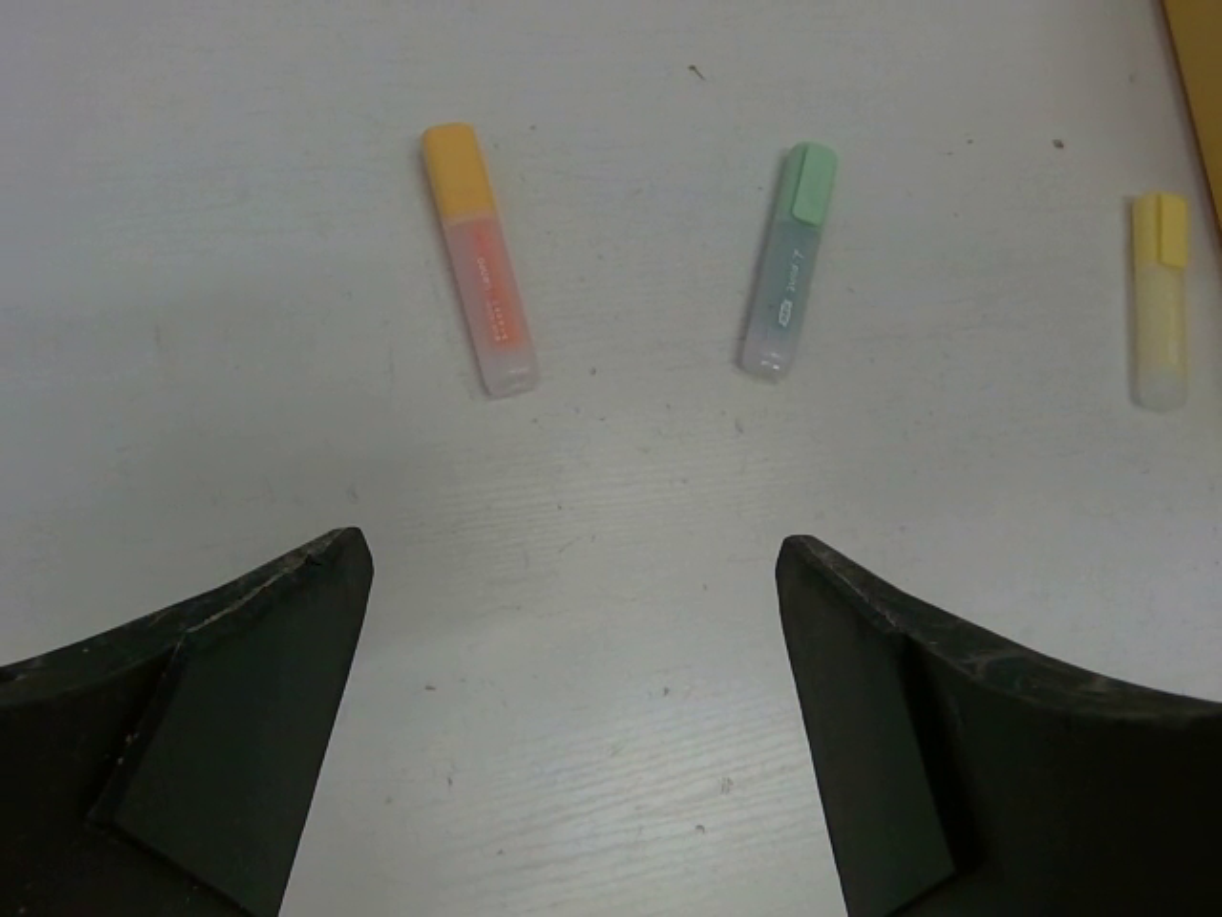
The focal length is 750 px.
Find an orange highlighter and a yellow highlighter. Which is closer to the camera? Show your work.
Orange highlighter: pixel (455, 167), depth ≈ 31.2 cm
Yellow highlighter: pixel (1159, 214), depth ≈ 38.9 cm
Depths: 31.2 < 38.9
Closer: orange highlighter
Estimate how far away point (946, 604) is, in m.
0.338
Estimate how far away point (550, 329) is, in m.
0.325
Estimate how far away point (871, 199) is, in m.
0.371
